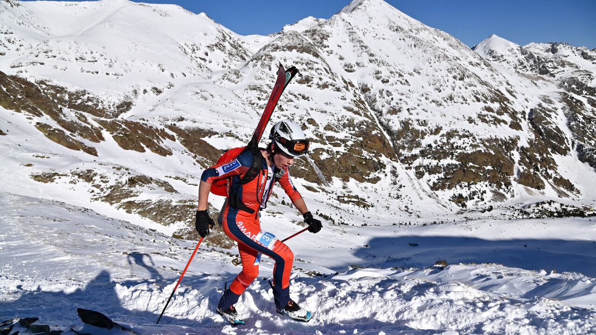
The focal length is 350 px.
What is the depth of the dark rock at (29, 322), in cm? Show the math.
Edges: (18, 323), (38, 319)
Real span ≈ 24.6 cm
Span in the image = sqrt((38 - 18)^2 + (323 - 319)^2) = 20 px
Distance = focal length * real span / span in the image = 350 * 24.6 / 20 = 430.5 cm
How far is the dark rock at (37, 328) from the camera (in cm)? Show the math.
Edges: (28, 328), (50, 328)
Real span ≈ 25.6 cm
Span in the image = 50 - 28 = 22 px
Distance = focal length * real span / span in the image = 350 * 25.6 / 22 = 407.3 cm
